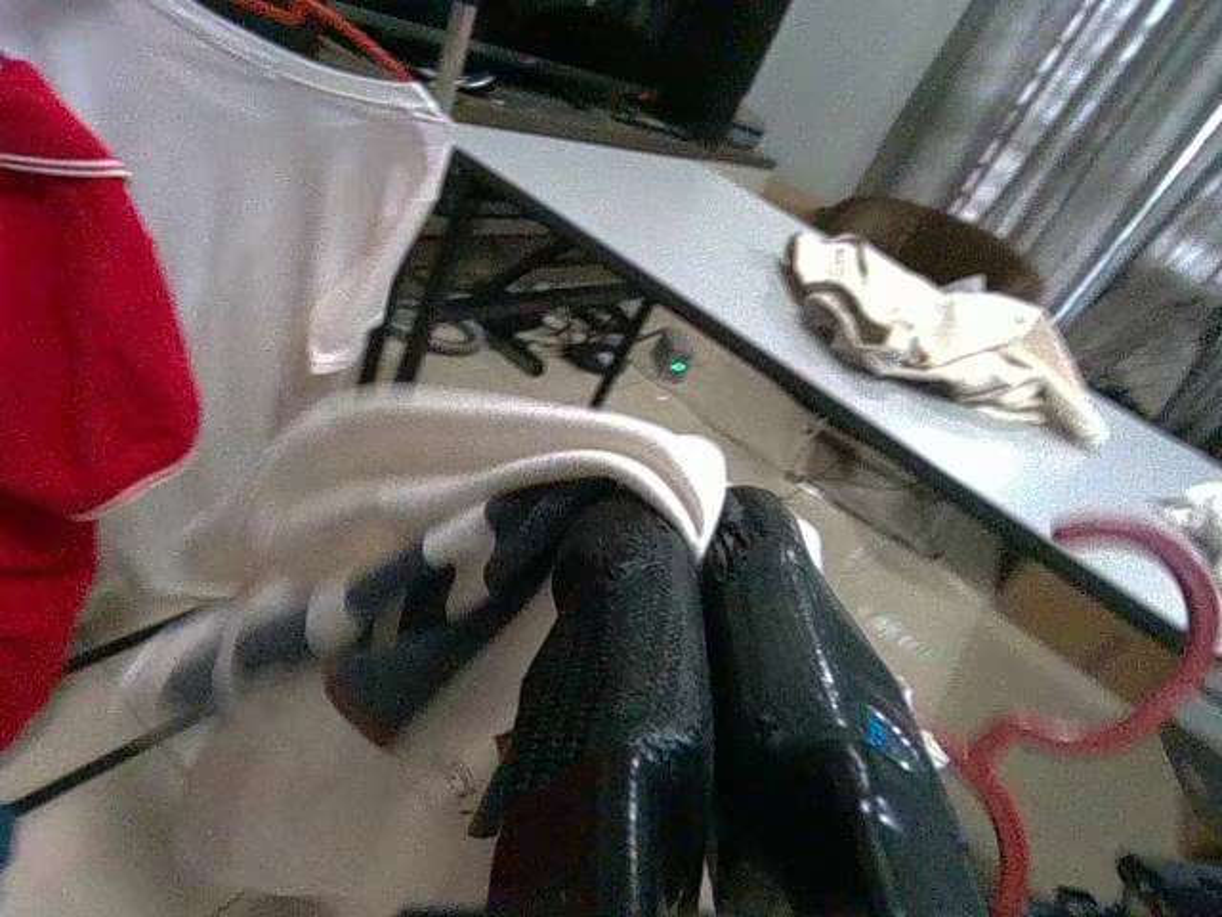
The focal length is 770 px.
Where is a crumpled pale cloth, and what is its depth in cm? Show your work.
Pixel: (934, 325)
Edge pixels: (792, 278), (1085, 382)
Size in pixels = sqrt((1085 - 792)^2 + (382 - 278)^2) = 311 px
True size: about 34.6 cm
Depth = focal length * true size / size in pixels = 770 * 34.6 / 311 = 85.7 cm
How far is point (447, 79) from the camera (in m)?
0.702
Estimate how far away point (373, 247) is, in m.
0.667
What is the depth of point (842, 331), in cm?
76.9
